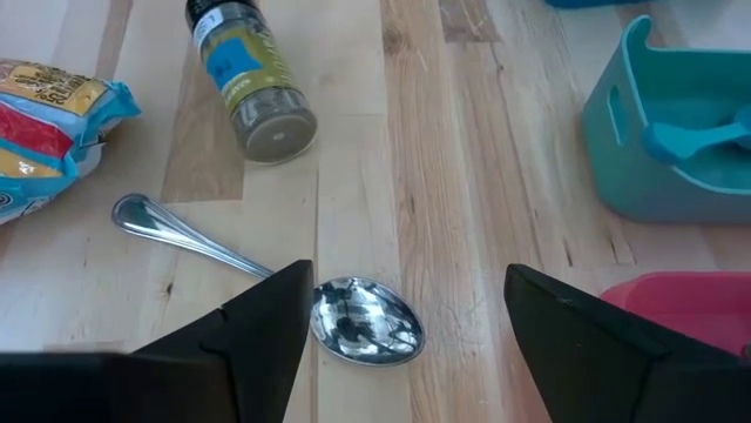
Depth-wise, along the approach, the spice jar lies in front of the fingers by 11 centimetres.
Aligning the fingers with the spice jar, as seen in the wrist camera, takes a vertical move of 5 centimetres up.
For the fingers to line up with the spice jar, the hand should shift 7 centimetres left.
